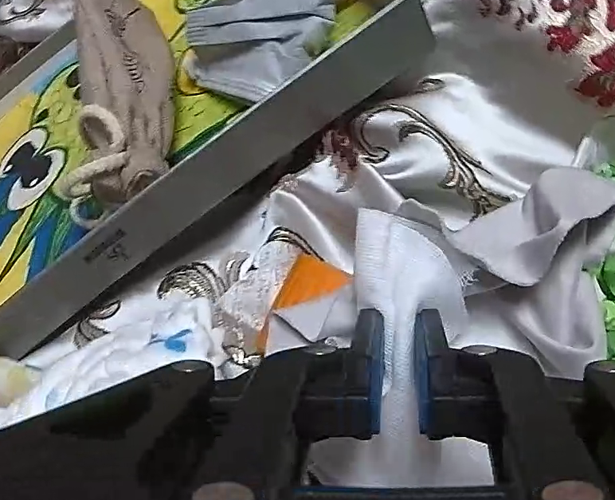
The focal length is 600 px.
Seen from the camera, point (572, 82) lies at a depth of 246 millimeters.
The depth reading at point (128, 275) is 294 millimeters.
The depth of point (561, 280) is 158 millimeters.
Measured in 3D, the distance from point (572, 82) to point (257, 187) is 161 millimeters.
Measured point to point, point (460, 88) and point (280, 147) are 96 millimeters apart.
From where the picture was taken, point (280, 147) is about 272 millimeters away.
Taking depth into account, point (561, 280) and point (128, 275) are 212 millimeters apart.
